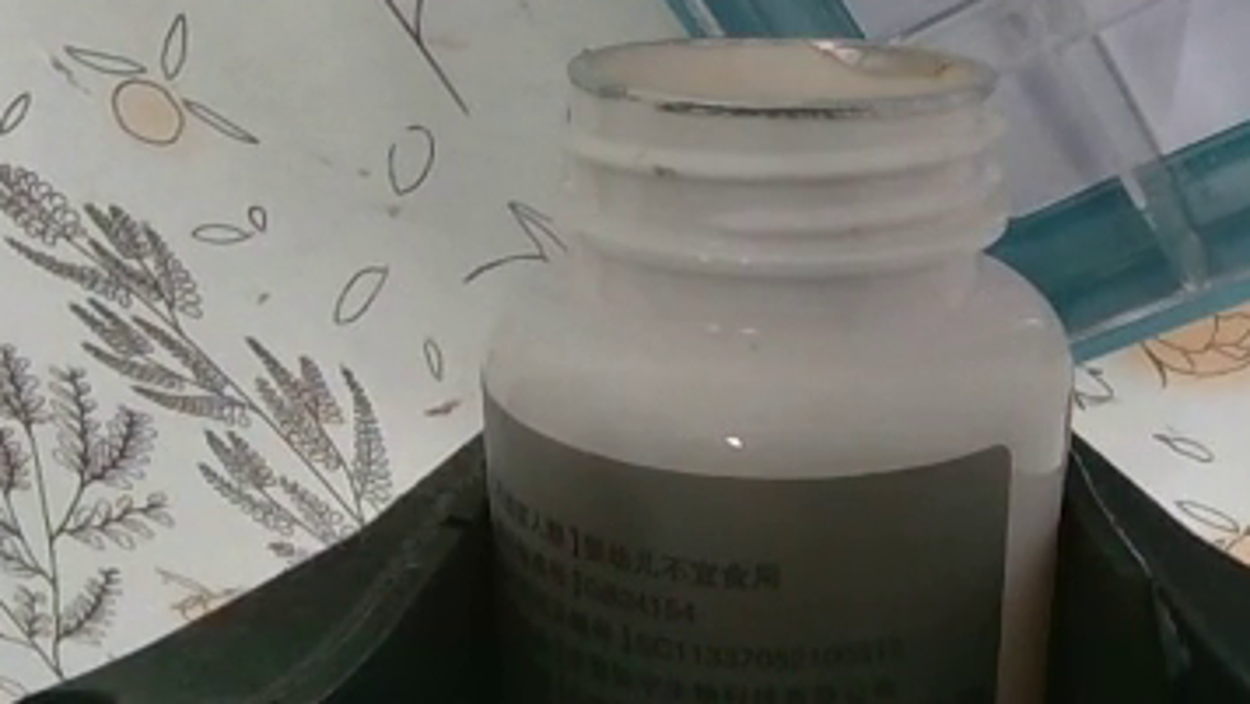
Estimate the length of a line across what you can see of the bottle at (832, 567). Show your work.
True size: about 4.5 cm
Endpoints: (498, 567), (1052, 567)
Apparent size = 1052 - 498 = 554 px
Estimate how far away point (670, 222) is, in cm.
10.1
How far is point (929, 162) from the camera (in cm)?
10.0
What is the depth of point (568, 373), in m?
0.103
